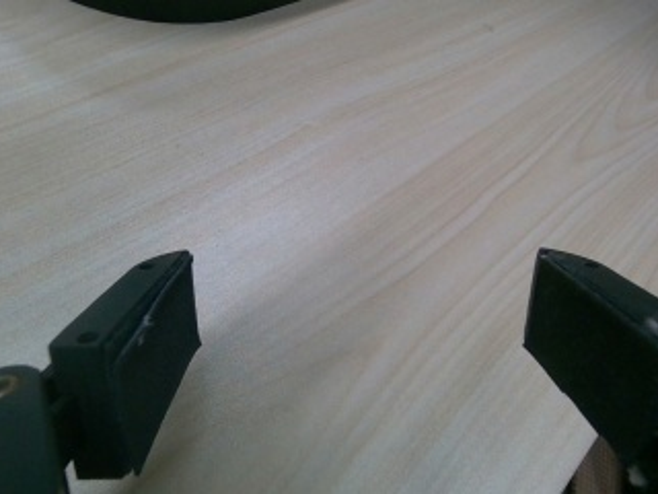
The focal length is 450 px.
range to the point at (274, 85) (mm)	172
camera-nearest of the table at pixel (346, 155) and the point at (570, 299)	point at (570, 299)
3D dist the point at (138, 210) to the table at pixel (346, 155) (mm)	76
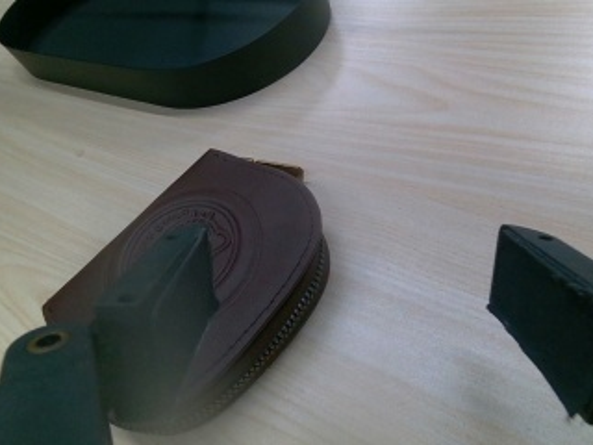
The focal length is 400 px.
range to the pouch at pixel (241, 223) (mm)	160
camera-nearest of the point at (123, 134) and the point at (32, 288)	point at (32, 288)
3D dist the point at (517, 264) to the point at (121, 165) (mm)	223
